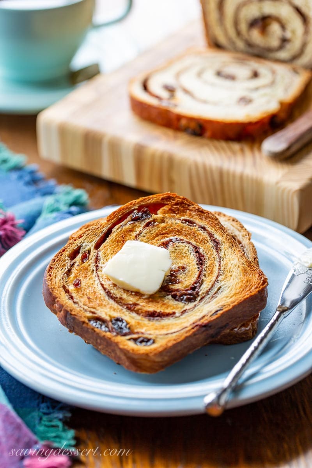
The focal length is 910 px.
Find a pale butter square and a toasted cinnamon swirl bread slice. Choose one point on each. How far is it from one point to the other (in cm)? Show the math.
Pale butter square: pixel (139, 267), depth ≈ 46.3 cm
Toasted cinnamon swirl bread slice: pixel (182, 296), depth ≈ 46.5 cm
Offset in the image plane ≈ 2.7 cm
Depth offset = 46.5 - 46.3 = 0.2 cm
Total distance = √(offset in the image plane² + depth offset²) = √(2.7² + 0.2²) = 2.7 cm
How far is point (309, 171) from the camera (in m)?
0.605
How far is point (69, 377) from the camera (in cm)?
43.3
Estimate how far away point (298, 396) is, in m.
0.456
